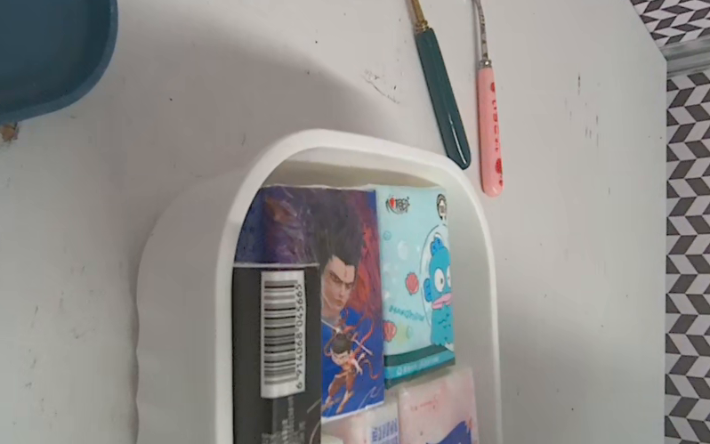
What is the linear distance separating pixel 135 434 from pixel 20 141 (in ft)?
0.351

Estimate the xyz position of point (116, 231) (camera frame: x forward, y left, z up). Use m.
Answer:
(0.209, 0.087, -0.004)

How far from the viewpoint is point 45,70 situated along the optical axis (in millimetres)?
183

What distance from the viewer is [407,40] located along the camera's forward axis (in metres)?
0.367

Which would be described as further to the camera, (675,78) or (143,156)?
(675,78)

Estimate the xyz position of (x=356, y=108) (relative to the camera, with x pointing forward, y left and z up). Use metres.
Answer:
(0.327, 0.000, 0.058)

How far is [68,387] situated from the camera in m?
0.194

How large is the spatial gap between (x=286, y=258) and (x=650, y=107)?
69.5cm

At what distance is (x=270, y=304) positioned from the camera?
180mm

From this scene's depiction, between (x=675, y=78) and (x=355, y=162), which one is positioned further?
(x=675, y=78)

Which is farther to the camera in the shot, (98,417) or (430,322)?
(430,322)

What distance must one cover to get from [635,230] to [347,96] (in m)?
0.492

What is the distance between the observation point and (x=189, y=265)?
7.25 inches

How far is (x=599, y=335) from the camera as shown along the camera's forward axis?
59.7 centimetres

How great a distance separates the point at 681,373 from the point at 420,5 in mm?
655

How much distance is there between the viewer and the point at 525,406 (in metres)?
0.472

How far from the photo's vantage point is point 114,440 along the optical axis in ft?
0.680

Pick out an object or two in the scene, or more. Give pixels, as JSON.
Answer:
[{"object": "white storage box", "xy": [179, 375]}]
